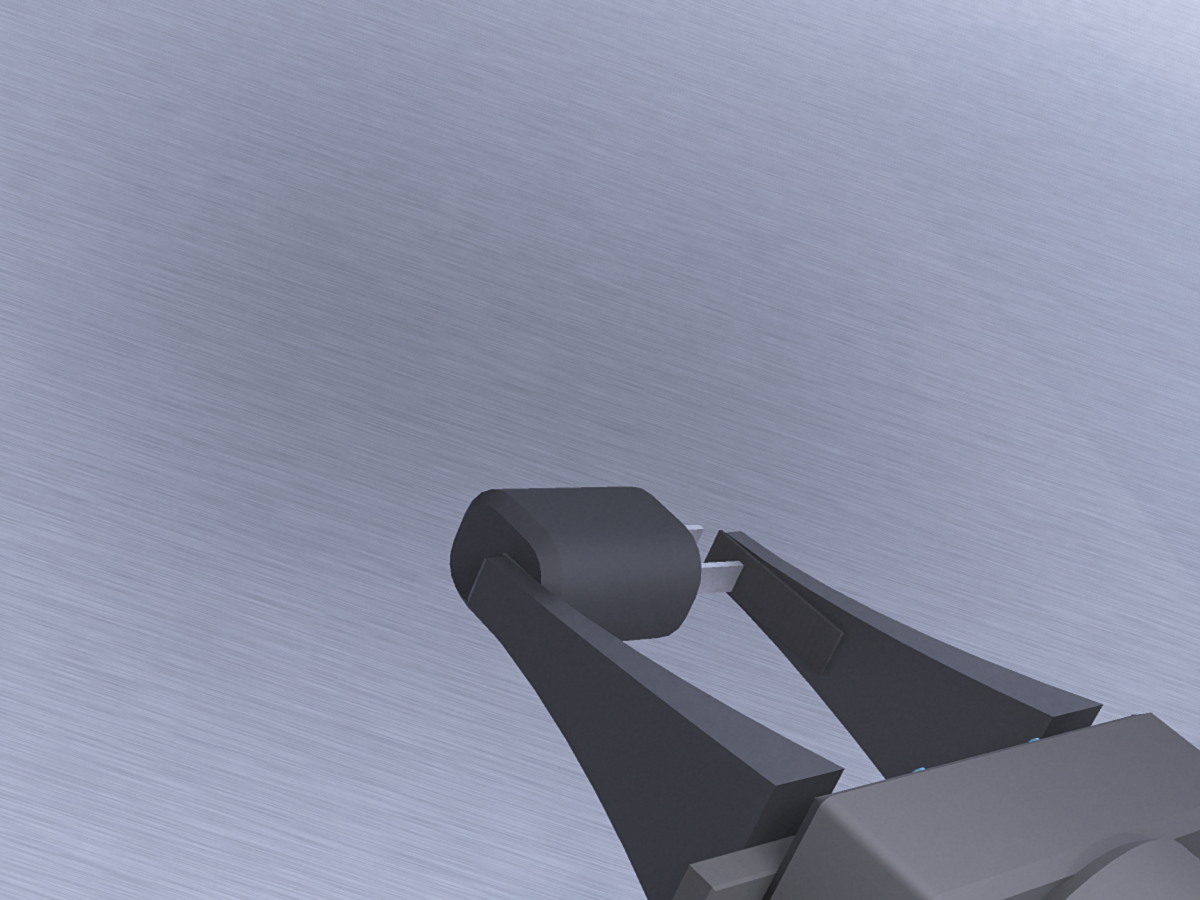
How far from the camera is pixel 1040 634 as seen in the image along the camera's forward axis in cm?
108.5

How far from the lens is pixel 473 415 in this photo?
109.3cm

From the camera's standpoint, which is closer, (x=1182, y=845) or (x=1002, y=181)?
(x=1182, y=845)

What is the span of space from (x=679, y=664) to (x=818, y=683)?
0.571 meters

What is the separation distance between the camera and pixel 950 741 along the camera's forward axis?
1.295ft

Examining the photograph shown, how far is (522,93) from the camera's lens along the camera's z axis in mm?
1402

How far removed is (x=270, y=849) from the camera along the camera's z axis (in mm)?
823

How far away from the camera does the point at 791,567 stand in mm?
423

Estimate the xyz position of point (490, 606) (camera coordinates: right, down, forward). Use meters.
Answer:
(-0.019, 0.028, 0.380)

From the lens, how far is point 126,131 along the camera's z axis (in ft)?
3.994

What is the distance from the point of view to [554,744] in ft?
3.005

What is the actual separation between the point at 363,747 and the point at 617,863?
0.372 ft

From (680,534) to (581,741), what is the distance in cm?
5.6

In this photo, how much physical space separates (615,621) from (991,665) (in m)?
0.070

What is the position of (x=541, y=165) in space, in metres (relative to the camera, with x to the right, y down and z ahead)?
(-0.036, -0.175, 1.330)

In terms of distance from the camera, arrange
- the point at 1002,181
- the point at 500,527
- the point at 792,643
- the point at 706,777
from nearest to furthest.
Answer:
1. the point at 706,777
2. the point at 500,527
3. the point at 792,643
4. the point at 1002,181

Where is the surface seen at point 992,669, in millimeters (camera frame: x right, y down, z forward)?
(72, 40, 398)

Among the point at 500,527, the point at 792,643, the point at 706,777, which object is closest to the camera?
the point at 706,777

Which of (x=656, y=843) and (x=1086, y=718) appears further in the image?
(x=1086, y=718)

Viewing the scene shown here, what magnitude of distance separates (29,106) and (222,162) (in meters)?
0.110

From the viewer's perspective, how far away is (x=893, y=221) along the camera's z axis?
4.630ft

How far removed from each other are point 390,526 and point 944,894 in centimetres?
71.3

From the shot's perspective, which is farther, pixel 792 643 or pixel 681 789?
pixel 792 643
